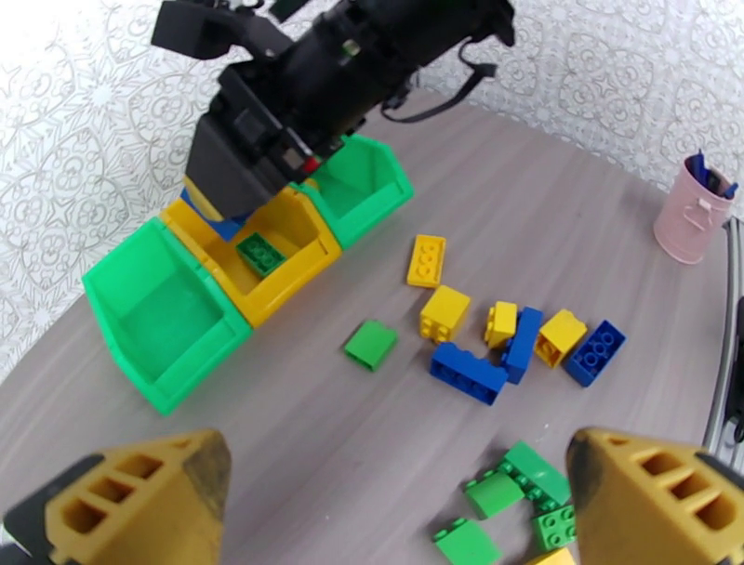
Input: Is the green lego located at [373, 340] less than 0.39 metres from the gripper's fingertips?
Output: Yes
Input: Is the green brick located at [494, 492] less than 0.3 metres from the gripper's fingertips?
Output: Yes
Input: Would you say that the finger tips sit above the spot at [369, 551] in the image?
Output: Yes
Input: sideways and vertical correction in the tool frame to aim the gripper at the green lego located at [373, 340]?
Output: Left 0.015 metres, down 0.130 metres
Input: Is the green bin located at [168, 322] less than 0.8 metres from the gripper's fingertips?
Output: Yes
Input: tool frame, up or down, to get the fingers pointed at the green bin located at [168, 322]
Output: Down
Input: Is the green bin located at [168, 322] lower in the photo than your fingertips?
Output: No
